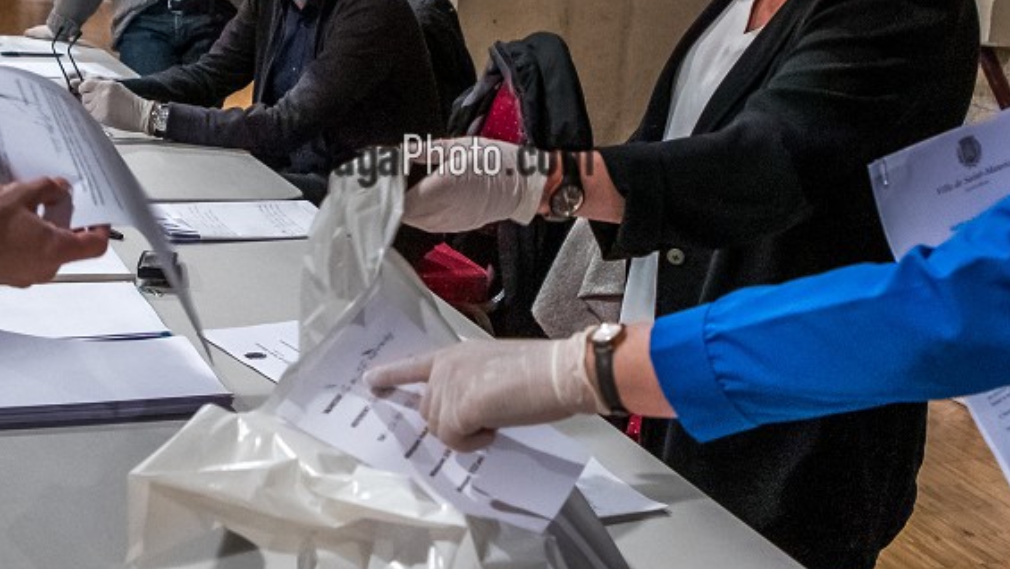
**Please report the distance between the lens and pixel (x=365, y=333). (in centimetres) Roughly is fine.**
121

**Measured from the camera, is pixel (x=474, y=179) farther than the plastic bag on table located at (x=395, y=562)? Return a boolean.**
true

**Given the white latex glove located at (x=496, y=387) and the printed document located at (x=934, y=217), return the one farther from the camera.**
printed document

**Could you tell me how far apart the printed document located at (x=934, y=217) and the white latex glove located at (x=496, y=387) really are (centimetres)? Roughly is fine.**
47

